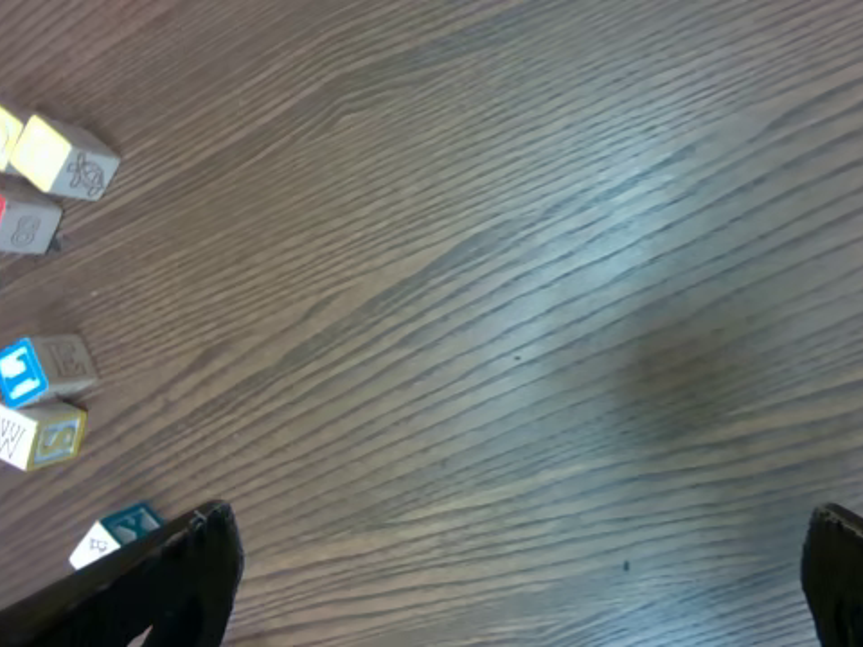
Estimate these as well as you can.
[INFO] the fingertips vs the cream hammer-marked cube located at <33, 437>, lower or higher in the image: Lower.
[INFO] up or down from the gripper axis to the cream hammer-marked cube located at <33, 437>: Down.
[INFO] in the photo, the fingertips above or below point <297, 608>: Above.
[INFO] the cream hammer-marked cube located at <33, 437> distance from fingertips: 33.7 centimeters.
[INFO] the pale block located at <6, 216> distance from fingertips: 35.7 centimeters.
